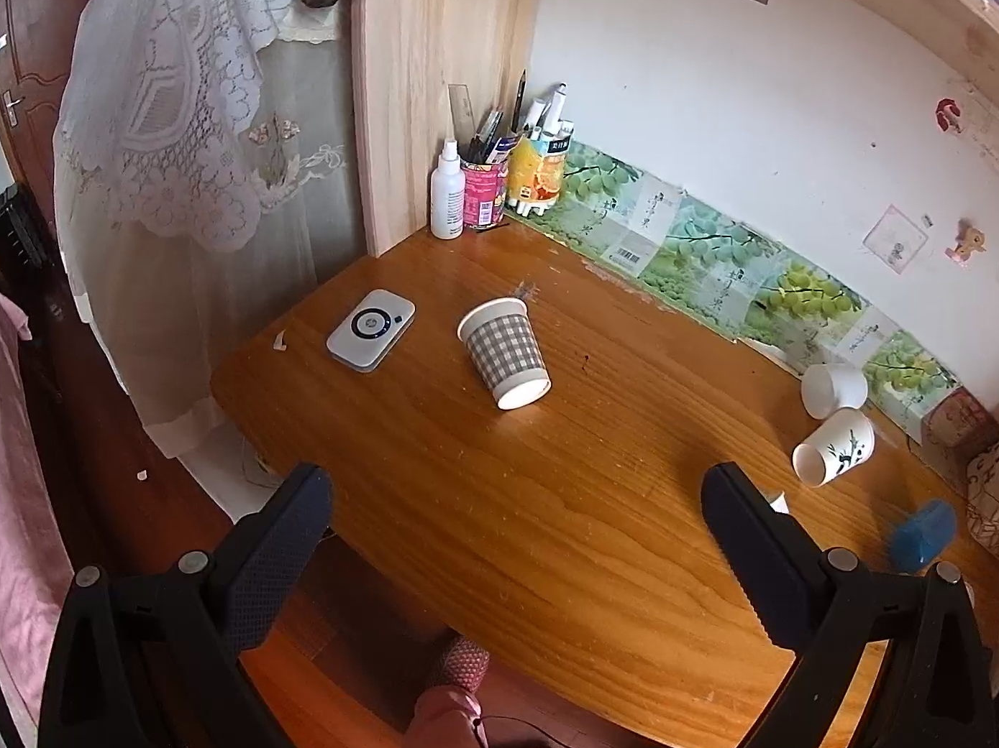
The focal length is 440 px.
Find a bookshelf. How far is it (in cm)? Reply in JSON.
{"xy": [429, 0], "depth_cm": 34.4}
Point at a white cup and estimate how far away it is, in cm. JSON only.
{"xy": [841, 444], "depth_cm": 36.2}
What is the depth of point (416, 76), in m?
0.403
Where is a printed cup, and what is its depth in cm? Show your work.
Position in the image: (497, 334)
Edges: (486, 302), (519, 406)
Size in the image = √((519 − 486)² + (406 − 302)²) = 109 px
Real size ≈ 9.9 cm
Depth = focal length × real size / size in the image = 440 × 9.9 / 109 = 40.0 cm
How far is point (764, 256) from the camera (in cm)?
52.3
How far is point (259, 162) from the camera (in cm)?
38.3
